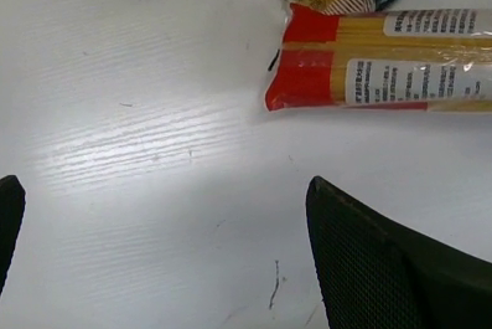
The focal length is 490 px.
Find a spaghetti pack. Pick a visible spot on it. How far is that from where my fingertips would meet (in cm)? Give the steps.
Where the fingertips would meet: pixel (160, 184), depth ≈ 14.9 cm
Spaghetti pack: pixel (435, 60), depth ≈ 27.5 cm
Forward = object depth - fingertip depth = 27.5 - 14.9 = 12.6 cm
Right of the fingertips ≈ 15.1 cm
Down from the fingertips ≈ -5.6 cm
Total distance = √(forward² + right² + down²) = √(12.6² + 15.1² + (-5.6)²) = 20.4 cm
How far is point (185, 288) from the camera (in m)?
0.405
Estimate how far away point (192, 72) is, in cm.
41.8
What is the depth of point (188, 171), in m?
0.412
